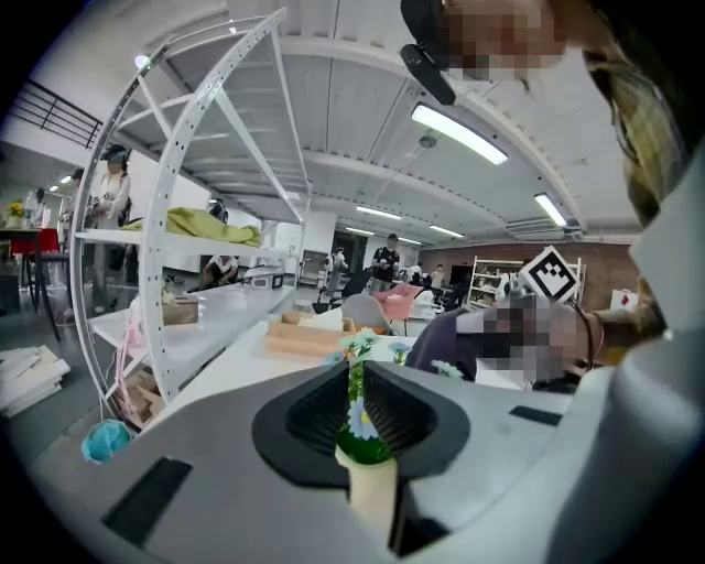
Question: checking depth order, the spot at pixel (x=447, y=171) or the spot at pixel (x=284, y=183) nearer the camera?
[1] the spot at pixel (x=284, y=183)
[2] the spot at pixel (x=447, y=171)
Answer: [1]

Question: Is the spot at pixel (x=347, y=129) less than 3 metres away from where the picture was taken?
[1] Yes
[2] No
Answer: [1]

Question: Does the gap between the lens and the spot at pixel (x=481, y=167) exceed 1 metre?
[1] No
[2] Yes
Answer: [2]

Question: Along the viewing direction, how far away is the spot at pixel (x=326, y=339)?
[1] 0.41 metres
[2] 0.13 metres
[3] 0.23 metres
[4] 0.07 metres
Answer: [1]

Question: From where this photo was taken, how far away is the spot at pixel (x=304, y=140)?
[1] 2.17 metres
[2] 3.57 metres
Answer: [1]

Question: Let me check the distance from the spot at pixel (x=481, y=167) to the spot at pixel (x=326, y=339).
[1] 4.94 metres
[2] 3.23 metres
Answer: [2]

